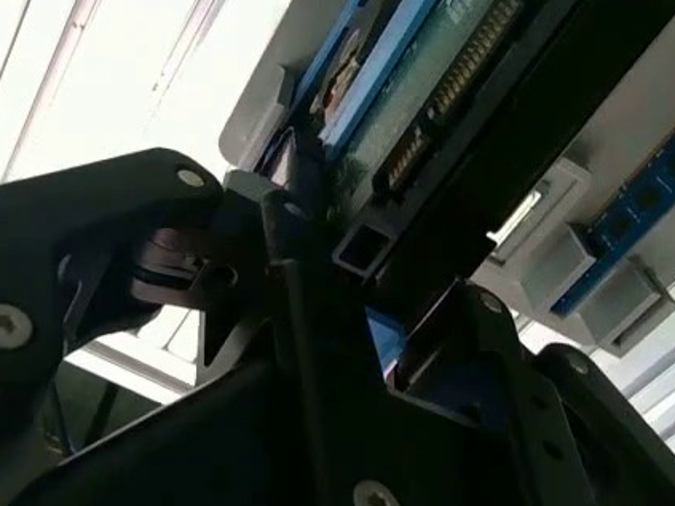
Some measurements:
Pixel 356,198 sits 12.2cm from the camera.
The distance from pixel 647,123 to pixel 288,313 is 21.8cm.
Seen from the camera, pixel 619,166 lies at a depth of 26.3cm.
